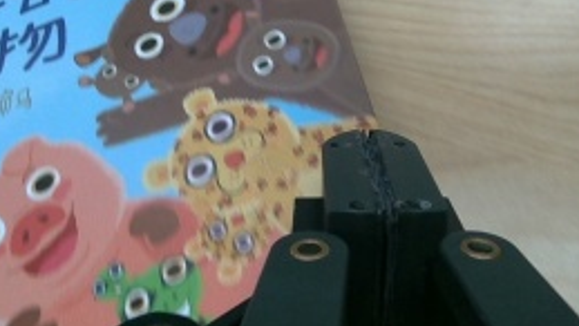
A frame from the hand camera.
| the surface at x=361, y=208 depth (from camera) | 2.9 inches. |
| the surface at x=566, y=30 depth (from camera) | 5.8 inches. |
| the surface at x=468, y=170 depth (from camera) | 5.3 inches. |
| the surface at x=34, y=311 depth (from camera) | 4.7 inches. |
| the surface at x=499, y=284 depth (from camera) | 2.3 inches. |
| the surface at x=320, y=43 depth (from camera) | 5.5 inches. |
